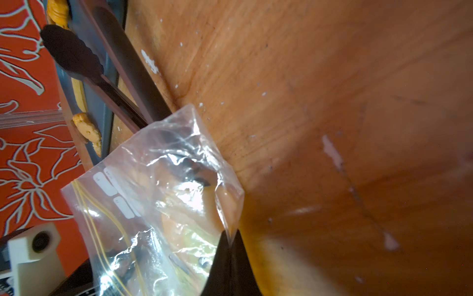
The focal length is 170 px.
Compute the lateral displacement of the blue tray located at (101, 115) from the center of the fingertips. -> left by 20.3 cm
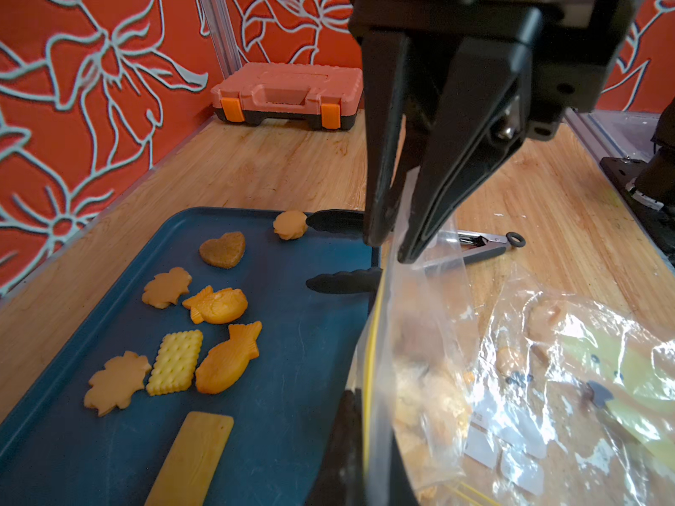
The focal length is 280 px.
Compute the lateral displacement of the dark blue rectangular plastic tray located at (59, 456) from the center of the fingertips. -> left by 21.9 cm
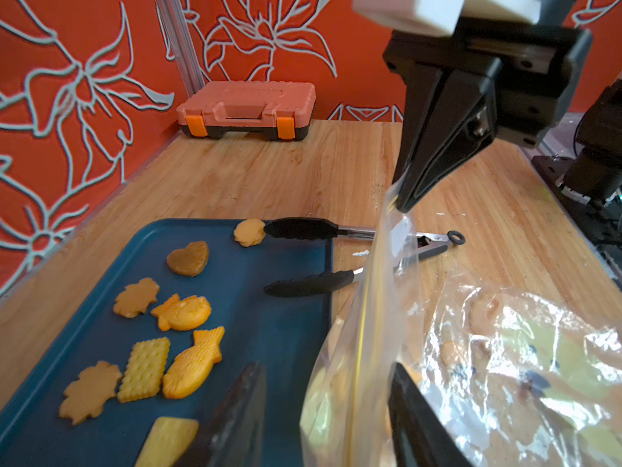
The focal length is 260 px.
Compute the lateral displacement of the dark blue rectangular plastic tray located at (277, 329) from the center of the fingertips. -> left by 5.1 cm
